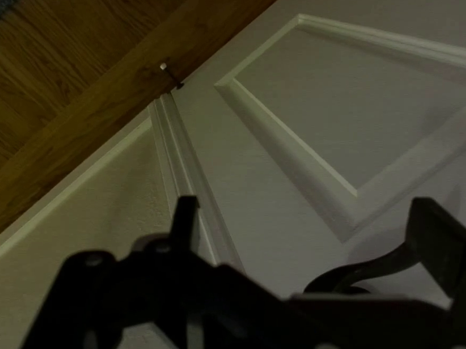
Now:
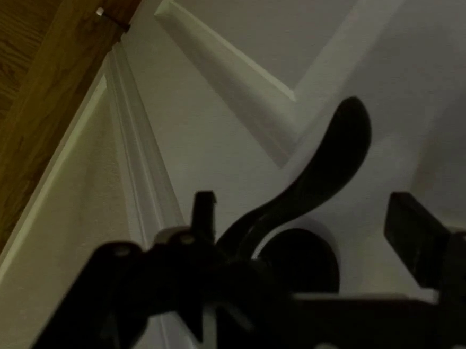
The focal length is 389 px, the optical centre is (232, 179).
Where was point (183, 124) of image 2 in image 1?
[242, 184]
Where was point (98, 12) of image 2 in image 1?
[162, 66]
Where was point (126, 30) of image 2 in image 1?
[178, 87]
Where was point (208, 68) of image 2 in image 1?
[272, 147]
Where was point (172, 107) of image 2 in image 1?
[229, 167]
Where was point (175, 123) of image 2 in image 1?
[232, 181]
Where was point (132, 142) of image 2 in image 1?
[184, 185]
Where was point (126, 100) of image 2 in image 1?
[178, 148]
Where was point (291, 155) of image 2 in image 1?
[350, 235]
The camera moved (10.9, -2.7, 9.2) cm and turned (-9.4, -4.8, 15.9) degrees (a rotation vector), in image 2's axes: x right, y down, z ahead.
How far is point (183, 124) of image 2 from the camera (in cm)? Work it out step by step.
In image 1: (242, 184)
Lens distortion: small
With the camera's turn undone = (242, 184) rotated by (9.4, 4.8, -15.9) degrees = (267, 113)
Parallax in x = 267 - 183 = 84 px
Pixels from centre = 267 - 232 = 35 px
Depth = (focal length · move right - pixels from centre · move ahead) / parallax = (389 · 10.9 - 35 · 9.2) / 84 = (4240.1 - 322) / 84 = 3918.1 / 84 = 46.6 cm
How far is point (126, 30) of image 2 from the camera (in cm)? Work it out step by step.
In image 1: (178, 87)
Lens distortion: small
With the camera's turn undone = (178, 87) rotated by (9.4, 4.8, -15.9) degrees = (176, 33)
Parallax in x = 176 - 126 = 50 px
Pixels from centre = 176 - 232 = -56 px
Depth = (focal length · move right - pixels from centre · move ahead) / parallax = (389 · 10.9 - (-56) · 9.2) / 50 = (4240.1 - (-515.2)) / 50 = 4755.3 / 50 = 95.1 cm
